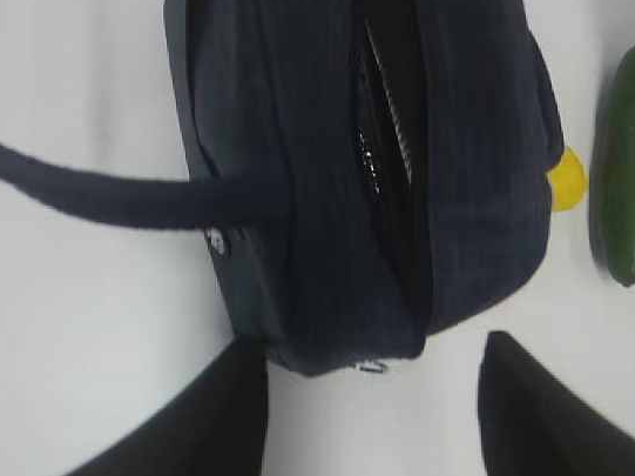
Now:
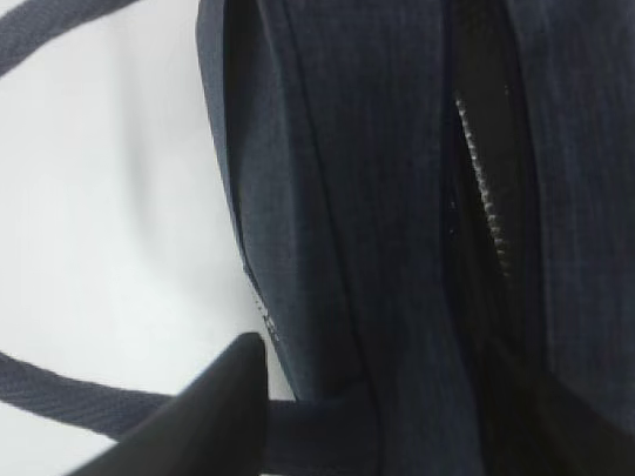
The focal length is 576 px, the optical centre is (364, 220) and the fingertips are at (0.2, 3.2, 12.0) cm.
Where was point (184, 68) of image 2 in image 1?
[151, 42]
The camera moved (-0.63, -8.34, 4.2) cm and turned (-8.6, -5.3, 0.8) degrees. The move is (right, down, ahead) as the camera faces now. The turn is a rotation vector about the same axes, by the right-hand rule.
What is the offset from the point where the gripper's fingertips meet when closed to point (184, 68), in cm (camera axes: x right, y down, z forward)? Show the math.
Same point in image 1: (151, 42)
Lens distortion: small
With the camera's turn undone = (151, 42) rotated by (8.6, 5.3, -0.8) degrees = (196, -48)
Disparity in y = -48 - 68 = -116 px
Pixels from centre = -48 - 220 = -268 px
Depth = (focal length · move down - pixels from centre · move ahead) / disparity = (576 · (-8.34) - (-268) · 4.2) / (-116) = (-4803.84 - (-1125.6)) / (-116) = -3678.24 / (-116) = 31.7 cm
Right of the camera ≈ -9.8 cm
Down from the camera ≈ -8.2 cm
From the fingertips = (right, down, depth) - fingertips = (-9.8, -8.2, 31.7) - (0.2, 3.2, 12.0) = (-10.0, -11.4, 19.7) cm
Would the fingertips close on that exact spot? no
